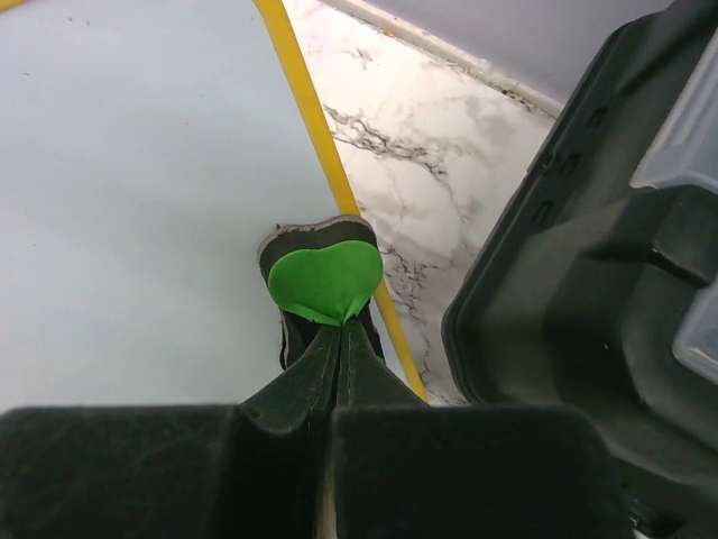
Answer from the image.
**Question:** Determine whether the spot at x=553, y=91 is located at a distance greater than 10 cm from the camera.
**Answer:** yes

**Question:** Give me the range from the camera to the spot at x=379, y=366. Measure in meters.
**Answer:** It's roughly 0.101 m from the lens.

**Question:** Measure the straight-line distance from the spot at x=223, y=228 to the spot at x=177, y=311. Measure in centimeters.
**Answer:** Roughly 4.1 cm in a straight line.

